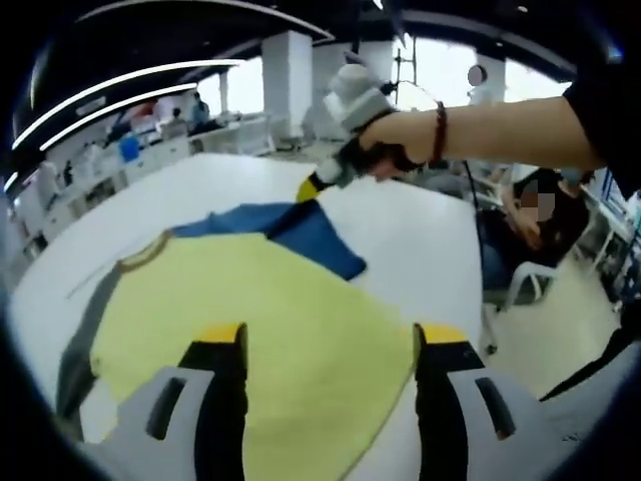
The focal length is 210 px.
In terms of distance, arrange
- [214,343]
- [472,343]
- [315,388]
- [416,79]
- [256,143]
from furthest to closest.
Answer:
1. [256,143]
2. [416,79]
3. [472,343]
4. [315,388]
5. [214,343]

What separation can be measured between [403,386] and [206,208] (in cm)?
45.4

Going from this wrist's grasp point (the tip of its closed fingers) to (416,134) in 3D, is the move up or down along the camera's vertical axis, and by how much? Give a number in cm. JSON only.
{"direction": "up", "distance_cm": 14.7}

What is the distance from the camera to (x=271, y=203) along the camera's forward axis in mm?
392

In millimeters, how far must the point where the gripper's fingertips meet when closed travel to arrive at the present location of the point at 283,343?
80

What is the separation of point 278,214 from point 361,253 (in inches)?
6.22

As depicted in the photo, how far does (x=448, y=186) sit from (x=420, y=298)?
3.989ft

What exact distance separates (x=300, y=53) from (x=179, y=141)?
3.088m

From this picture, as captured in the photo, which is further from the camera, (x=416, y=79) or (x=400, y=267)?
(x=416, y=79)

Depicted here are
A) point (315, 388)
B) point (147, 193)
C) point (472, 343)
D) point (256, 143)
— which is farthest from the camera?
point (256, 143)

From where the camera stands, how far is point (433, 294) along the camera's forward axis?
0.739 ft

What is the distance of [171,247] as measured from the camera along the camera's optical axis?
0.280 meters

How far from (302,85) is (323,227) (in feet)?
14.238

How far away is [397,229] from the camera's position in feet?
1.105

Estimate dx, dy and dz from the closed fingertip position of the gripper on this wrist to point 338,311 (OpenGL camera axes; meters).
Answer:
(0.012, -0.027, -0.084)

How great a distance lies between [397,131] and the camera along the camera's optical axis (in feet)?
0.618

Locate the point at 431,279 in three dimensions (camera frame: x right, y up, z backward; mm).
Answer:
(130, -56, -245)

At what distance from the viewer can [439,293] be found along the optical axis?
0.225m

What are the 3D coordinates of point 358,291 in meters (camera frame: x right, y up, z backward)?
(0.033, -0.062, -0.229)

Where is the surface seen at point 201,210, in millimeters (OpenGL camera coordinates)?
(-267, 51, -390)

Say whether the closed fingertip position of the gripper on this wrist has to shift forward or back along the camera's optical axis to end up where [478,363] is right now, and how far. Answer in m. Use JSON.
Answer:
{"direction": "back", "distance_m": 0.064}

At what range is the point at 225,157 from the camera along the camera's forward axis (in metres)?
0.766

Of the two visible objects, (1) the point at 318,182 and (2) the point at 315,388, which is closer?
(2) the point at 315,388

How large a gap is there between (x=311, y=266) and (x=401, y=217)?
0.665ft

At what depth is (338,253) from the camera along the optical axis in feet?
0.937

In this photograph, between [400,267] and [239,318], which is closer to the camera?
[239,318]

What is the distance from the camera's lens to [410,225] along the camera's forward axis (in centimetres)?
34.6
